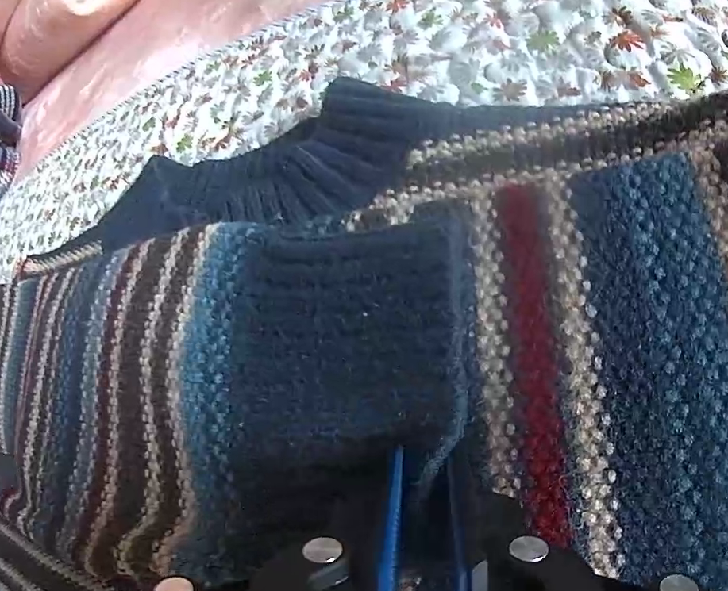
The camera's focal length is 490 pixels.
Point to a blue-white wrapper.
Blue-white wrapper not found.
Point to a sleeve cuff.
column 347, row 339
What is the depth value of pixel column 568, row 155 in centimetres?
Approx. 13.4 cm.
